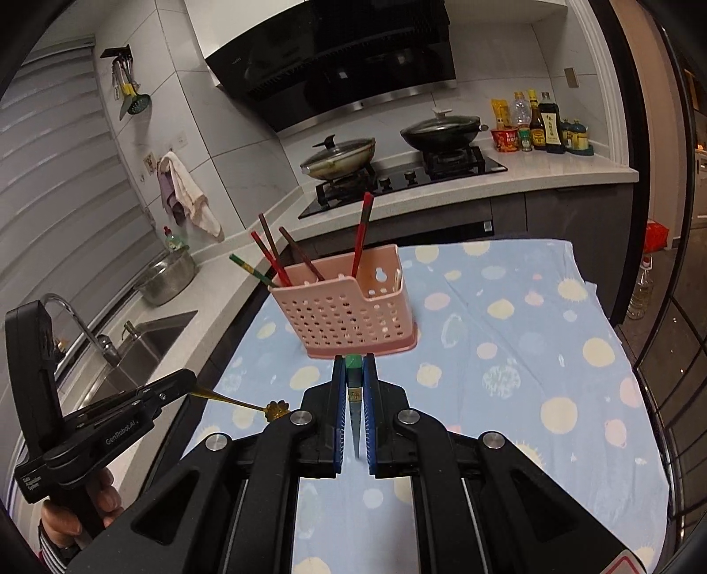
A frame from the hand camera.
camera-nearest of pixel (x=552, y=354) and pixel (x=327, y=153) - pixel (x=552, y=354)
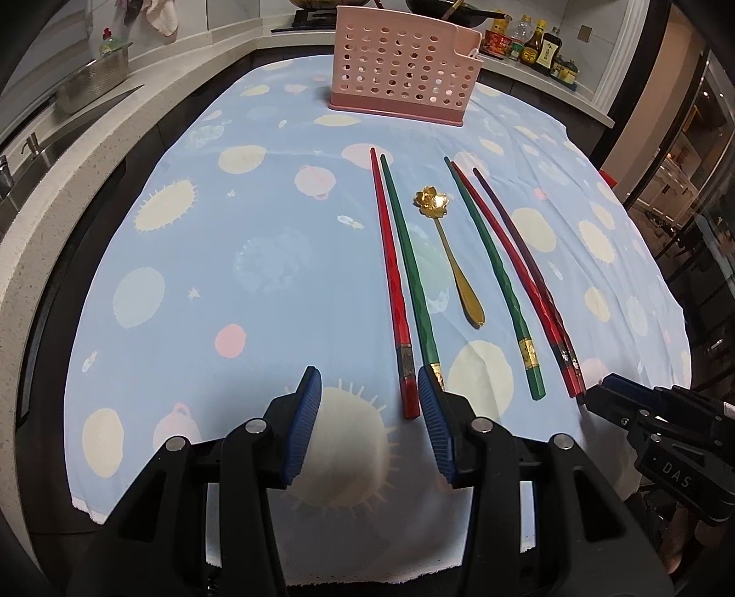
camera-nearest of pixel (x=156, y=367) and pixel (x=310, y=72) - pixel (x=156, y=367)
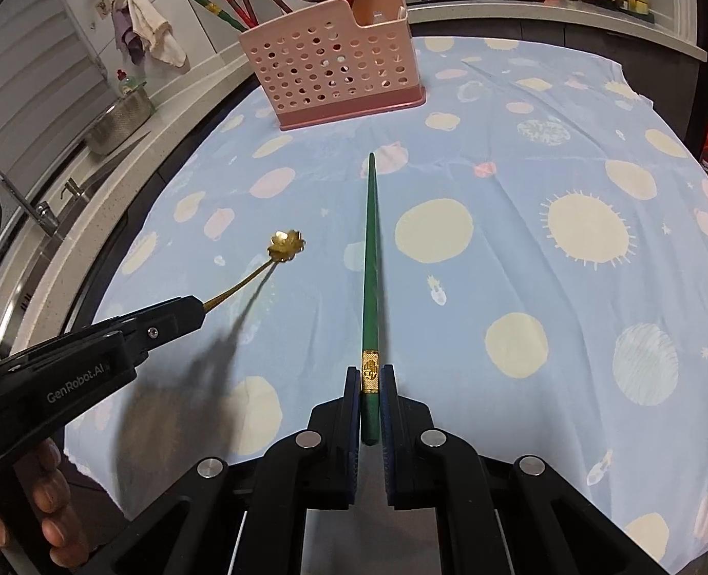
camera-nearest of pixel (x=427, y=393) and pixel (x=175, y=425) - pixel (x=427, y=393)
